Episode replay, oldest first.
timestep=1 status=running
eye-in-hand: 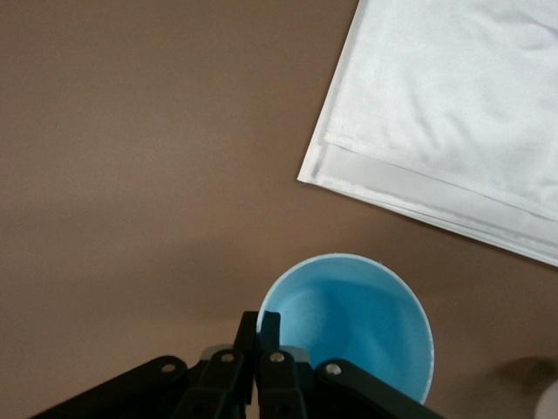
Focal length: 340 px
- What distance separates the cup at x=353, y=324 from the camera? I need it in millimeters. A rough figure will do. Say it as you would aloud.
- Two hundred ten millimetres
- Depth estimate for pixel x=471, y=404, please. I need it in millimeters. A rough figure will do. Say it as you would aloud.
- Three hundred forty-four millimetres
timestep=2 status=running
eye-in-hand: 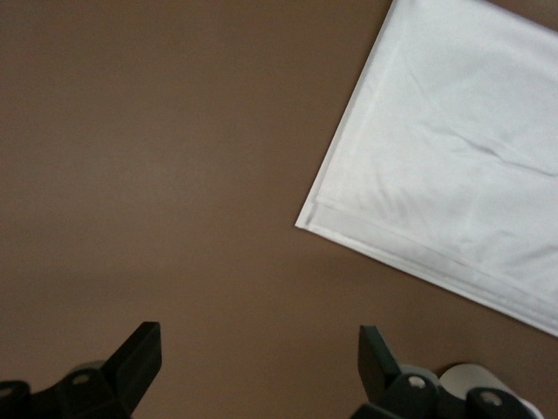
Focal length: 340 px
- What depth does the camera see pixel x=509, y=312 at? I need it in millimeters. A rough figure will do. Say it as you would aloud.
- Four hundred fifty millimetres
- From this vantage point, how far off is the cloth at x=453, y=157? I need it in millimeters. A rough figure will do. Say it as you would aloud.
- Four hundred forty-one millimetres
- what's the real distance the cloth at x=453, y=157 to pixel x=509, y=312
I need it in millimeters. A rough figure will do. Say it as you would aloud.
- Two hundred twenty-two millimetres
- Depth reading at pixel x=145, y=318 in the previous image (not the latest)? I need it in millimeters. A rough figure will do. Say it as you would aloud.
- Three hundred forty millimetres
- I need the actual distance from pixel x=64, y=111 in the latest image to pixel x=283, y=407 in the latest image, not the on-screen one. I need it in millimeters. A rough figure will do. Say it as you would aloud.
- Four hundred ninety-two millimetres
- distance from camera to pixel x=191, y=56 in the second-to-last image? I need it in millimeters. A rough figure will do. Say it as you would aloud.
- Three hundred one millimetres
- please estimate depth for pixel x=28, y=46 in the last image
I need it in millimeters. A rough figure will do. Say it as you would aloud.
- Four hundred thirty millimetres
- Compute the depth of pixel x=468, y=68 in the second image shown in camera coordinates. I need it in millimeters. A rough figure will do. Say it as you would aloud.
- Four hundred thirty-four millimetres
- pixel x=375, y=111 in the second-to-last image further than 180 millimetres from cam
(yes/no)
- Yes
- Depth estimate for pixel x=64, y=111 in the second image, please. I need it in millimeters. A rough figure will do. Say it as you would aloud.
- Four hundred thirty-six millimetres
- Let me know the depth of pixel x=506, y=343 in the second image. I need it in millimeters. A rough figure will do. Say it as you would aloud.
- Four hundred fifty-nine millimetres
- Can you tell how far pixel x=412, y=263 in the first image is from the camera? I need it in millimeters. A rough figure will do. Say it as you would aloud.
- Three hundred twenty-three millimetres
